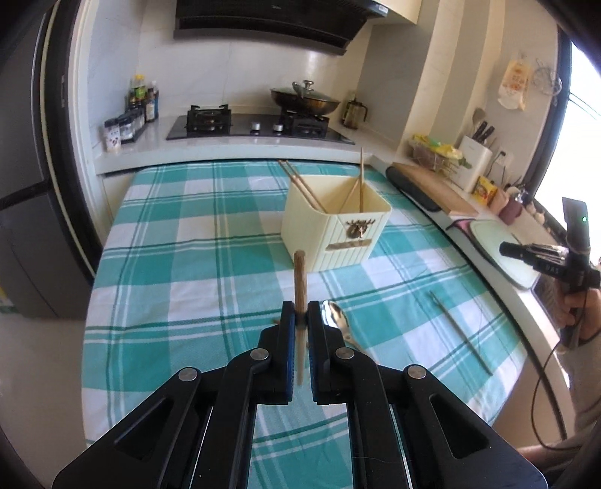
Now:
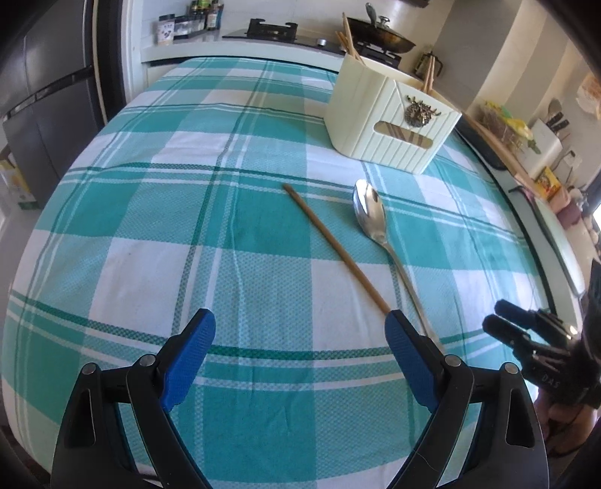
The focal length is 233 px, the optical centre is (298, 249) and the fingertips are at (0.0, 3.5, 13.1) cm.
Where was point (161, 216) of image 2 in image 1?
[201, 365]
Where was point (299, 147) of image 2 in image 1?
[272, 277]
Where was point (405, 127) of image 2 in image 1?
[348, 241]
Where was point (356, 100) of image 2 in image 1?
[308, 233]
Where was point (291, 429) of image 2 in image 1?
[330, 461]
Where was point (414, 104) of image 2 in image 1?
[352, 225]
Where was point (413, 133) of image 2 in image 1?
[355, 241]
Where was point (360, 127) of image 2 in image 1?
[314, 252]
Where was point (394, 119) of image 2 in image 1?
[339, 239]
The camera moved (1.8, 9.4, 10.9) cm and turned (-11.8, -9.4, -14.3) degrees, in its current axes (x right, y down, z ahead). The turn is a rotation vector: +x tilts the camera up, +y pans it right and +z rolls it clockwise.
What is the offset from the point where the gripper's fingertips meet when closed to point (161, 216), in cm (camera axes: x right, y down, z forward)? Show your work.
Match in image 1: (201, 365)
Lens distortion: too large to triangulate
Depth by eye ~ 18.0 cm
Right of the camera ~ -12.2 cm
Down from the camera ~ -2.9 cm
Offset = (right, down, depth) - fingertips = (-12.2, -2.9, 18.0) - (0.0, 3.5, 13.1) = (-12.2, -6.4, 4.9) cm
Would closing now pinch that exact spot? no
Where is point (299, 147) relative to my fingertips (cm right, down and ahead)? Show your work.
Match in image 1: (272, 277)
Lens distortion: too large to triangulate
Depth by eye ~ 27.8 cm
Right of the camera ~ 0.1 cm
Down from the camera ~ -13.0 cm
Offset = (right, down, depth) - fingertips = (0.1, -13.0, 27.8) - (0.0, 3.5, 13.1) = (0.1, -16.5, 14.7) cm
Would closing now pinch that exact spot? no
